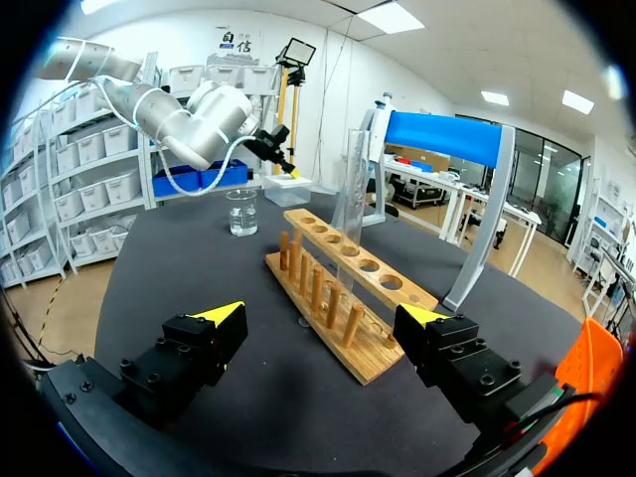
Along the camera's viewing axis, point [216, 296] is 25.3cm out.
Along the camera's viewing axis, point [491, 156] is 20.7cm out.
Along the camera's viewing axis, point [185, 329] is 5.6cm out.
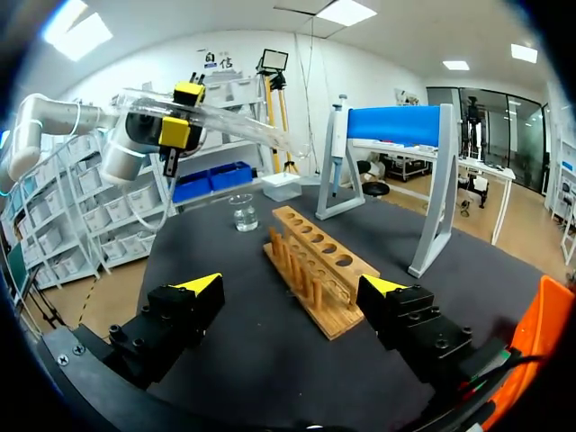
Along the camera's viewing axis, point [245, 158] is 232.7cm out.
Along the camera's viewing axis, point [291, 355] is 18.1cm out.
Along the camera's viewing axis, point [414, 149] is 158.0cm out.
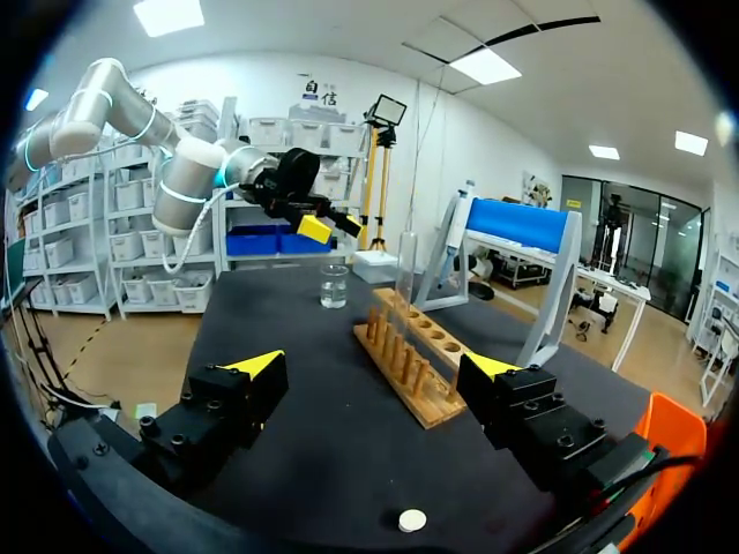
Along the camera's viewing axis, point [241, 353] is 34.1cm out.
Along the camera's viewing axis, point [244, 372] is 7.1cm out.
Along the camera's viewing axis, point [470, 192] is 45.0cm out.
